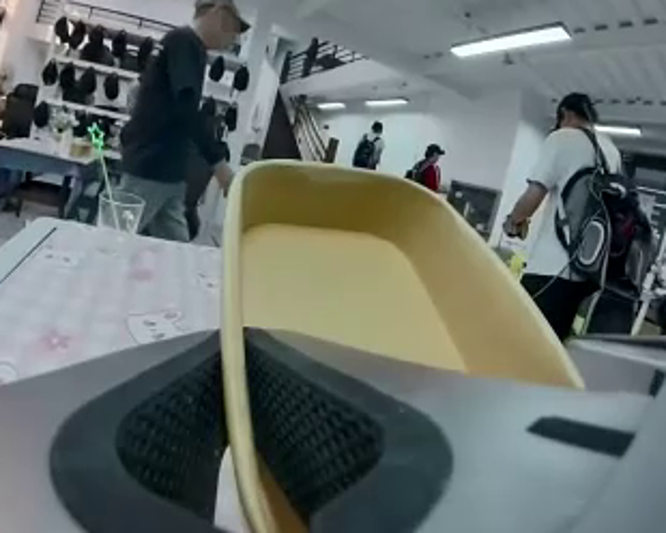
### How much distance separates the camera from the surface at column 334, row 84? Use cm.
~527.4 centimetres.

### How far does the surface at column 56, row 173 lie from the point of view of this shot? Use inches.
~59.4 inches.

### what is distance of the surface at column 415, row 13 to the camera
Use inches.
~118.1 inches.

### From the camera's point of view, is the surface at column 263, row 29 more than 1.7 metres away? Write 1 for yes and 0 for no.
1

